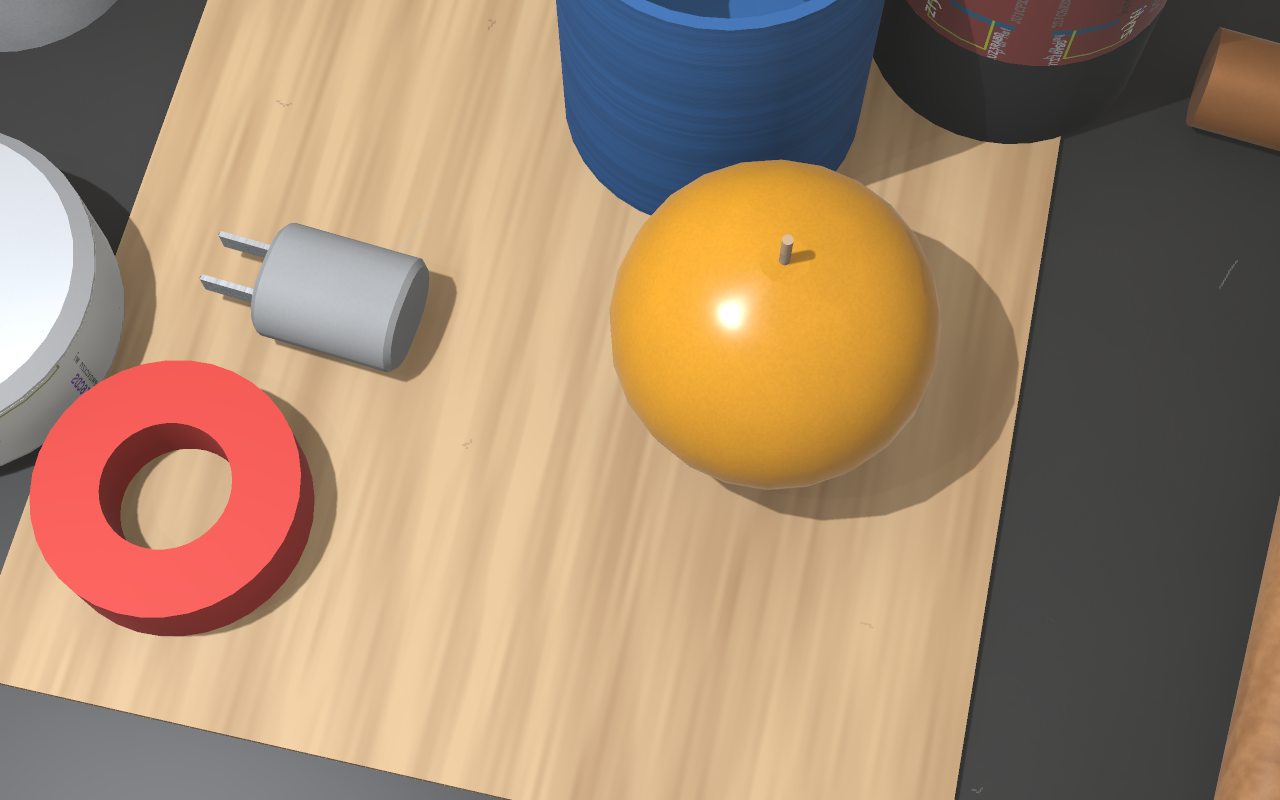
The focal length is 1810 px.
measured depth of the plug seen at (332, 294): 446 mm
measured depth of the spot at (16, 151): 449 mm
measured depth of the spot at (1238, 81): 469 mm
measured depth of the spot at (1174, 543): 450 mm
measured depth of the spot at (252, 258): 476 mm
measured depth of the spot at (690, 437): 409 mm
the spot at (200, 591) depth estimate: 425 mm
